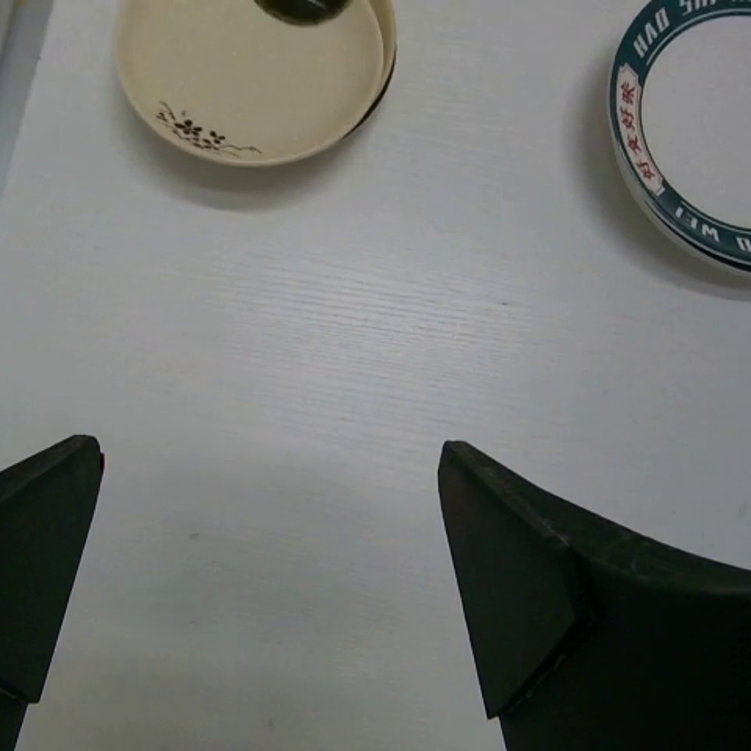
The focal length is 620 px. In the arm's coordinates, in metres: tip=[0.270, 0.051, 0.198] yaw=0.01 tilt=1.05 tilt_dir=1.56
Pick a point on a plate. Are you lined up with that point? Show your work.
Plate: at (243, 82)
Where the gripper would land if it went straight down: (269, 468)
Error right in the image ≈ -0.017 m
Error up in the image ≈ 0.227 m
Image right, in the arm's axes = (cos(yaw), sin(yaw)) = (cos(0.01), sin(0.01)) = (1.000, 0.010)
Image up, in the arm's axes = (-sin(yaw), cos(yaw)) = (-0.010, 1.000)
Move = error right × image right + error up × image up = -0.017 × (1.000, 0.010) + 0.227 × (-0.010, 1.000) = (-0.019, 0.227) m
Goal = tip + move = (0.270, 0.051) + (-0.019, 0.227) = (0.251, 0.278) m
Length of the move = √((-0.019)² + 0.227²) = 0.228 m
Lined up (within 0.02 m)? 0.228 ≥ 0.02, so no
